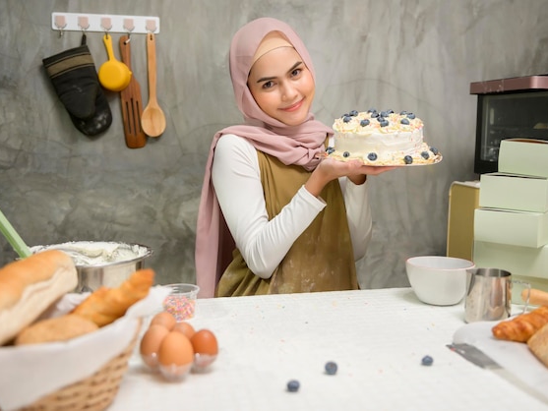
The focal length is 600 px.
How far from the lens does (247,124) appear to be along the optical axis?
186 cm

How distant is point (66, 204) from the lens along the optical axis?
2.25 m

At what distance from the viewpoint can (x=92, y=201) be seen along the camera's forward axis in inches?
89.3

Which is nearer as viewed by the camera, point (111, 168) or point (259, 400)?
point (259, 400)

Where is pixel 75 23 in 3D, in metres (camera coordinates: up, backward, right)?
(0.65, -2.15, -0.71)

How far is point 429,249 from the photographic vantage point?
104 inches

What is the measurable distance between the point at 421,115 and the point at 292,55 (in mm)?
1020

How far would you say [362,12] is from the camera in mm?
2426

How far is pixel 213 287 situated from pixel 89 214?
693 mm

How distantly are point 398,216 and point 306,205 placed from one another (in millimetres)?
1175

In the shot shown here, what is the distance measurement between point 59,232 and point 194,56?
83 centimetres

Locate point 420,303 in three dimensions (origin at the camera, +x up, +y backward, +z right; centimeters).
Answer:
(-20, -126, 31)

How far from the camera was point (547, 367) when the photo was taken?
0.88 m

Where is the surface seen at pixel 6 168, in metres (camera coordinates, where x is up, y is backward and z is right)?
(0.13, -2.19, -0.97)

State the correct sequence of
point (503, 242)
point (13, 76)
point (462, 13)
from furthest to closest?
point (462, 13)
point (13, 76)
point (503, 242)

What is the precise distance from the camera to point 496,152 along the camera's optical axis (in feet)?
7.26

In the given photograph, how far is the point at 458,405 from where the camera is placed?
31.8 inches

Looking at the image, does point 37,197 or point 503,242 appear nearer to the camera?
point 503,242

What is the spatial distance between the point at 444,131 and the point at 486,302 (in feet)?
5.27

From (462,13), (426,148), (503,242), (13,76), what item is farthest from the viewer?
(462,13)

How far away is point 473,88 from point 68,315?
1.83 meters

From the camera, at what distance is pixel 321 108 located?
8.00 feet

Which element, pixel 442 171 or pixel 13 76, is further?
pixel 442 171
